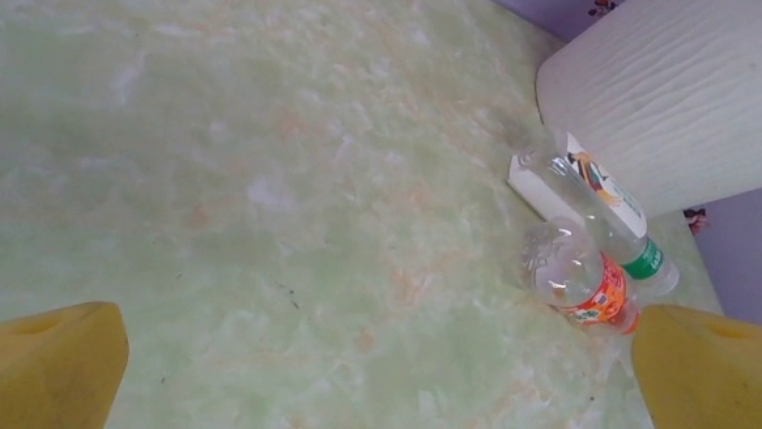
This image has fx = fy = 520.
Operator: Where's the red label at pixel (x=601, y=304) relative to the claw, left or right?
Robot: right
Operator: Which vertical way does the arm shift, in its camera's picture, to aim straight at the red label at pixel (x=601, y=304)?
Robot: down
Operator: Along the tool's pointing axis, how far past the tip is the red label at pixel (x=601, y=304)? Use meters.
Robot: 0.21 metres
